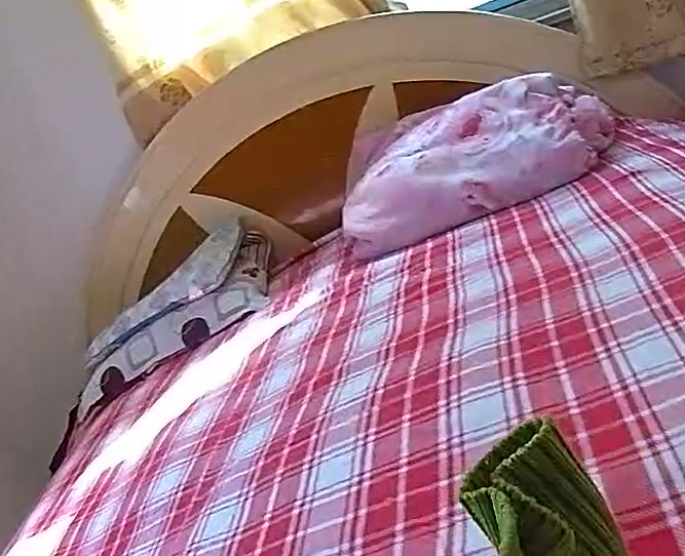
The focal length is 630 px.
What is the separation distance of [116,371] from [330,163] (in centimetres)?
76.6

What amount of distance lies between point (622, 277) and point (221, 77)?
128.6 cm

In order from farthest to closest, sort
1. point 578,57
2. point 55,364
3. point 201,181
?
point 55,364
point 201,181
point 578,57

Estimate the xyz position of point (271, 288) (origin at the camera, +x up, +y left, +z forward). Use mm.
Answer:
(-22, 180, 1600)

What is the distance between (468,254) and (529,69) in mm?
701

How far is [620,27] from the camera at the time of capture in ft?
4.504

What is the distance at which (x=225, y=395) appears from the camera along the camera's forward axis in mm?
1089

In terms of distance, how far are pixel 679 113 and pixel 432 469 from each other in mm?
1338

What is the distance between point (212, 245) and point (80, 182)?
0.594 meters

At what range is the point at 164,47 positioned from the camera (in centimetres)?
168.8

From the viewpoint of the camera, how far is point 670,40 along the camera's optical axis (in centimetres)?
133.7

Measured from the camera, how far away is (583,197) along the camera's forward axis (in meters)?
1.043

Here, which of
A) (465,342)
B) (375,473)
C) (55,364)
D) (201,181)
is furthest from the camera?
(55,364)

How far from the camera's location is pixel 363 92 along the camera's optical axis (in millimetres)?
1603

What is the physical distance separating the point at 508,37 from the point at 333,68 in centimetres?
44.2

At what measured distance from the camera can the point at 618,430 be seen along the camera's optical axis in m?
0.465

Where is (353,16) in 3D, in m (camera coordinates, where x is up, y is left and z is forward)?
(0.698, 0.013, 1.593)

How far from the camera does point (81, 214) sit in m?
1.909

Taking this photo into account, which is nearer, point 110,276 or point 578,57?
point 578,57

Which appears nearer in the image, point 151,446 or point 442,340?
point 442,340

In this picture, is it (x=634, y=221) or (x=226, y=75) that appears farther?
(x=226, y=75)

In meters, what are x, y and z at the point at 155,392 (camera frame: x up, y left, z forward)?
(-0.232, 0.431, 1.377)

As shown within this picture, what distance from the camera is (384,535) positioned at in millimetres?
511
